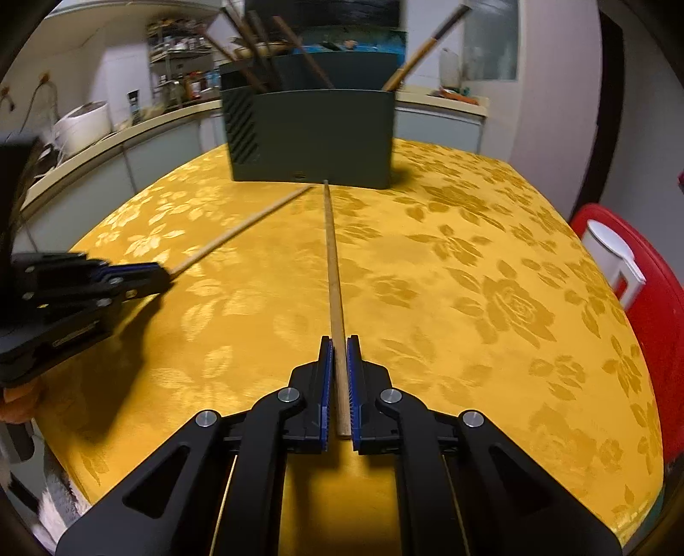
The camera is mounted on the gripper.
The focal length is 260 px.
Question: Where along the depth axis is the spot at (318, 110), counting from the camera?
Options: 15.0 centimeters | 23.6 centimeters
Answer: 23.6 centimeters

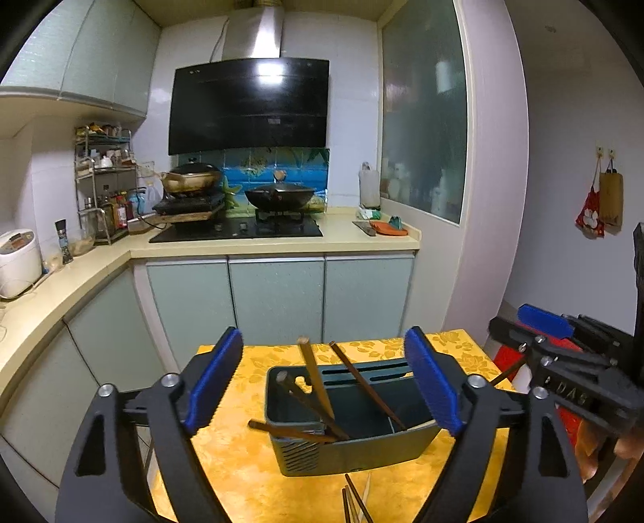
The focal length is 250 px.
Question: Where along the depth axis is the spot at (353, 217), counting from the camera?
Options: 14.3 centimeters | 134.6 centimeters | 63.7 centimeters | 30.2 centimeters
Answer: 134.6 centimeters

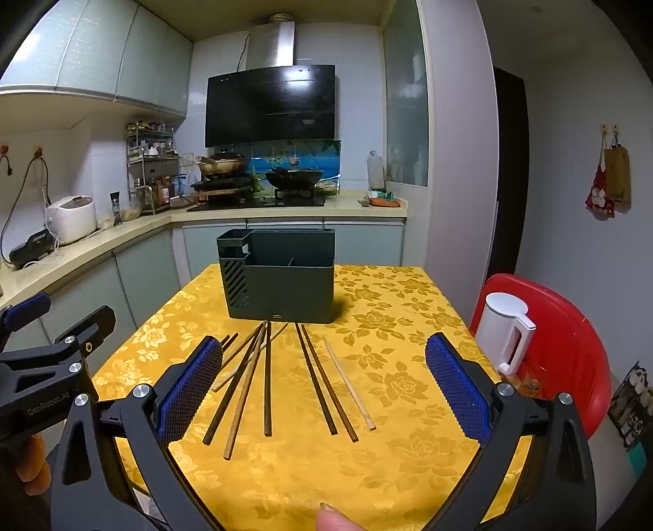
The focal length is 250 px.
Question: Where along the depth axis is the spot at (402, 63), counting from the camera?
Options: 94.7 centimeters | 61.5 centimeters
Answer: 94.7 centimeters

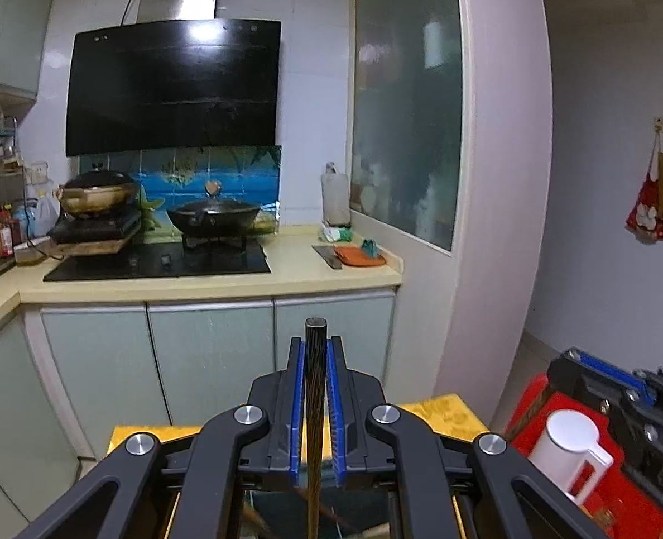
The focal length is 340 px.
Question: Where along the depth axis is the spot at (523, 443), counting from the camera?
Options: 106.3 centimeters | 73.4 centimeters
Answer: 73.4 centimeters

